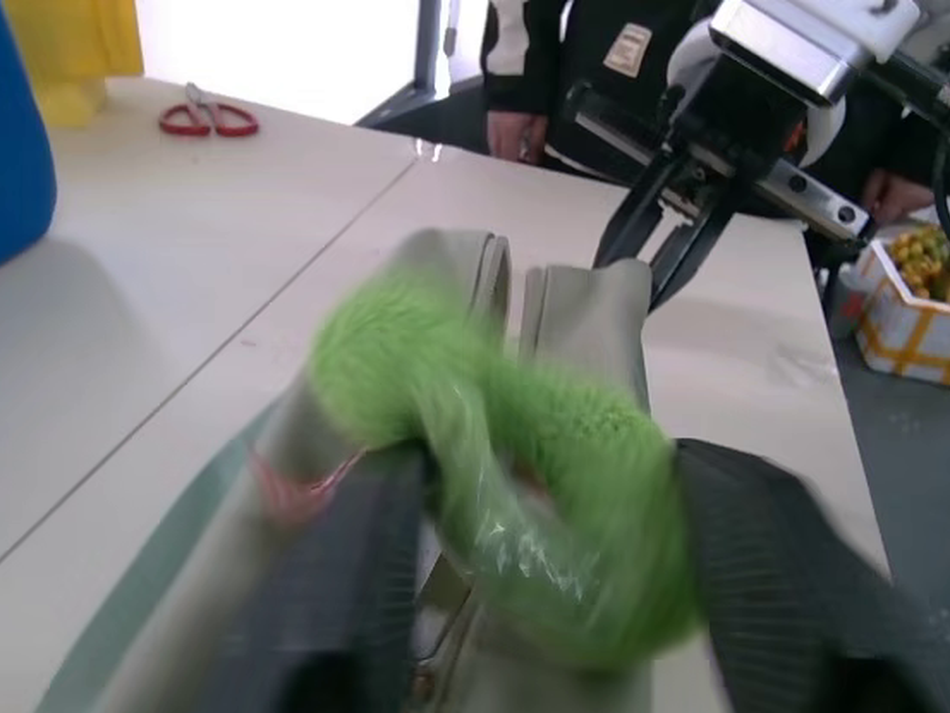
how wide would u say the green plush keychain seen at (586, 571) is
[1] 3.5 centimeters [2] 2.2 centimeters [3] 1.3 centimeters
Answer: 1
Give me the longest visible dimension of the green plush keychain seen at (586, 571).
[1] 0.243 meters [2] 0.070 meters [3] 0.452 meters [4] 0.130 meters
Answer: 2
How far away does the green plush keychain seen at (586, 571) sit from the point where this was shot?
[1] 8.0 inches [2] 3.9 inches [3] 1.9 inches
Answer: 2
